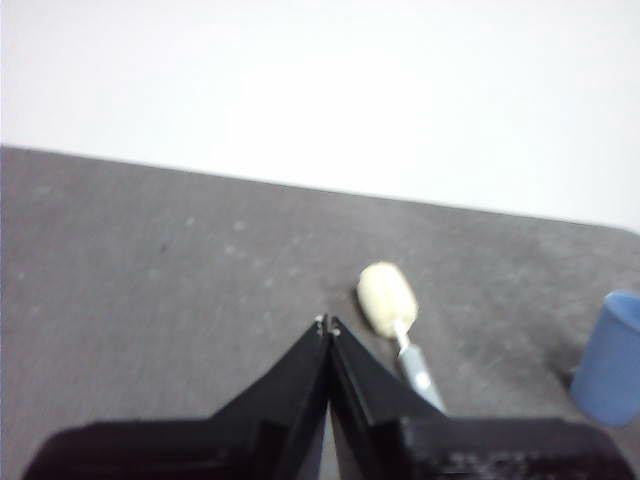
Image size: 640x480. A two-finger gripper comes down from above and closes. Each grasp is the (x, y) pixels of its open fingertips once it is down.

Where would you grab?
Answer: [[361, 319], [422, 314]]

